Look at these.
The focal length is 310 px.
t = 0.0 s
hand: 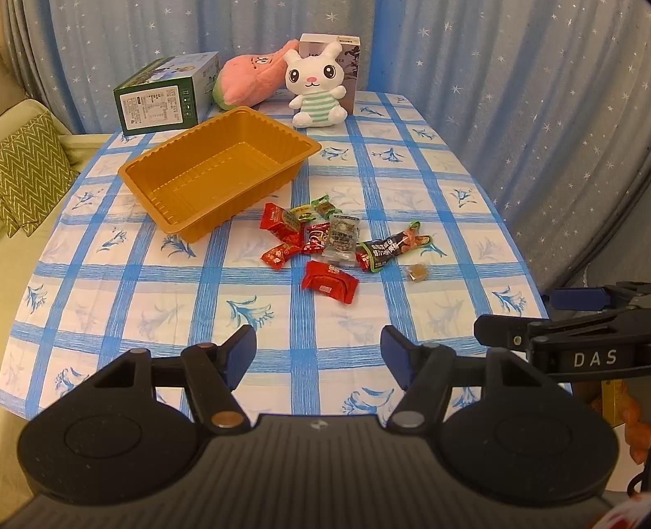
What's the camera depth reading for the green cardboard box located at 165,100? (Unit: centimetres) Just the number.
53.8
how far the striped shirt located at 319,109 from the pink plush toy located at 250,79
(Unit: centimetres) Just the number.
18.4
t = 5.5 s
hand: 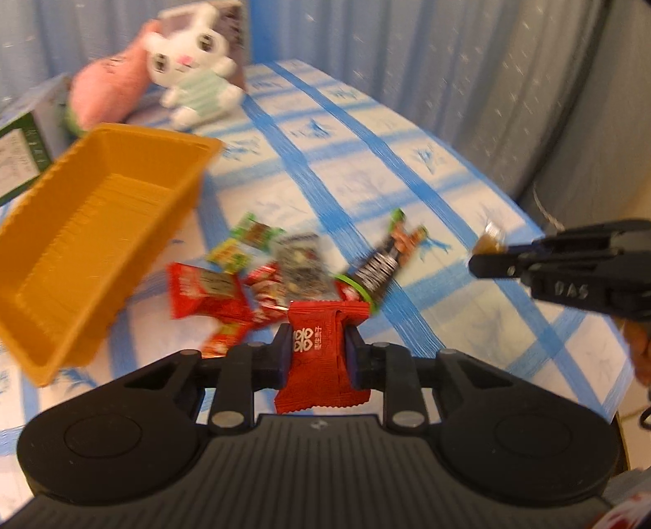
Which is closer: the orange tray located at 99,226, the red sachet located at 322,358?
red sachet
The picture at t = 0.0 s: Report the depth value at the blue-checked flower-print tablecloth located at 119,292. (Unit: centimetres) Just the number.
34.6
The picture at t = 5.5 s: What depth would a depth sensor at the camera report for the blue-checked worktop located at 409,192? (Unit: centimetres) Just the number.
34.7
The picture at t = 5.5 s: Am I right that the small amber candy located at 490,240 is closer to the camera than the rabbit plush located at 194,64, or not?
yes
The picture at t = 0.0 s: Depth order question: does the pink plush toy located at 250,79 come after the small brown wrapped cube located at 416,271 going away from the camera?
yes
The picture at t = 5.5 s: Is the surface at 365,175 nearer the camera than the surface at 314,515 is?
no
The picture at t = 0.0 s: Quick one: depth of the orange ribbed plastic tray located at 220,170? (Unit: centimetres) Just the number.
50.5
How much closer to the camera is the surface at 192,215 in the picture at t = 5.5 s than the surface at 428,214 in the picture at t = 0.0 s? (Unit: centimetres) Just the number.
17.6
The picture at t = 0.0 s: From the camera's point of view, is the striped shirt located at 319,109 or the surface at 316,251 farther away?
striped shirt located at 319,109
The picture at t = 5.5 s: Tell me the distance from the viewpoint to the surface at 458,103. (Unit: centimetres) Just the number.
85.4
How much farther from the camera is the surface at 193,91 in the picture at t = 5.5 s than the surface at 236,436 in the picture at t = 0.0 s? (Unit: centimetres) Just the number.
31.4
